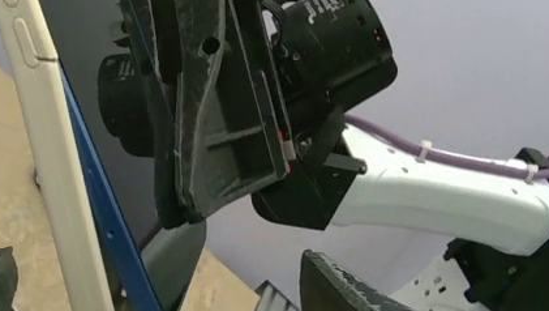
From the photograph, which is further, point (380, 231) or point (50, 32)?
point (380, 231)

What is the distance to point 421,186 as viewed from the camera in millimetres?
413

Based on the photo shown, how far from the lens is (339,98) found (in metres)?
0.348

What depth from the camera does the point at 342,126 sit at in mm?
359

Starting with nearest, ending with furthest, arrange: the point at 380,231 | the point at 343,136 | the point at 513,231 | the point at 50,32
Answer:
1. the point at 50,32
2. the point at 343,136
3. the point at 513,231
4. the point at 380,231

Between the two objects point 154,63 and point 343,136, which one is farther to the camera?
point 343,136

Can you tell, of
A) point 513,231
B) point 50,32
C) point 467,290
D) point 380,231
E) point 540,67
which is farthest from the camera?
point 380,231

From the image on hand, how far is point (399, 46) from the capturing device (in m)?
0.766

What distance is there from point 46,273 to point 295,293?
1.404ft

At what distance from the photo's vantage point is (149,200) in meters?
0.177

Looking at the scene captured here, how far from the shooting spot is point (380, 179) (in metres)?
0.396

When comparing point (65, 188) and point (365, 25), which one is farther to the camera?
point (365, 25)

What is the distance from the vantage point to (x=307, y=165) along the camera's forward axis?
36.5cm

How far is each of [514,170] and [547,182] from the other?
1.47 inches

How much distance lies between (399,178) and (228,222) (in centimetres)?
53.1

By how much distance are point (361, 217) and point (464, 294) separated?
162 millimetres

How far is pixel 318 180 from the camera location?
37.5 cm

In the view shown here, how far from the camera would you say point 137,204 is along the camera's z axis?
0.525ft

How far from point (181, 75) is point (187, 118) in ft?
0.085

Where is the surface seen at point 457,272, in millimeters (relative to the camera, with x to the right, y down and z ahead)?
(158, 103, 522)

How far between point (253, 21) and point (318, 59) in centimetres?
7.1

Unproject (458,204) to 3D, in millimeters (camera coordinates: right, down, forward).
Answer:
(131, 36, 432)

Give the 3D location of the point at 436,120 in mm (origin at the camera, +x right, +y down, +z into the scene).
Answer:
(209, -45, 784)
